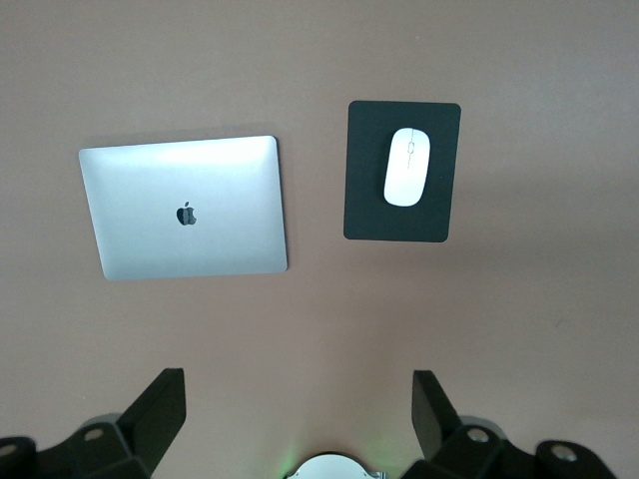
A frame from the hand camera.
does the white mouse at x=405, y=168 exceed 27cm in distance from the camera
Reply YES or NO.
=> YES
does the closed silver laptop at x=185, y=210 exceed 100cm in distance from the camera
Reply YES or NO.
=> NO
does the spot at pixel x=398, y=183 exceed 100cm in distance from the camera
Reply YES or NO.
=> NO
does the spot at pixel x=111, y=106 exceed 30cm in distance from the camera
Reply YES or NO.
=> YES
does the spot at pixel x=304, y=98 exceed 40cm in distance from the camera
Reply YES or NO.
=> YES
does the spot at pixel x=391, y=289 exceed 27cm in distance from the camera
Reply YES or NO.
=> YES
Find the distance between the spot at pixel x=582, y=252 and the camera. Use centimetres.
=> 61.3
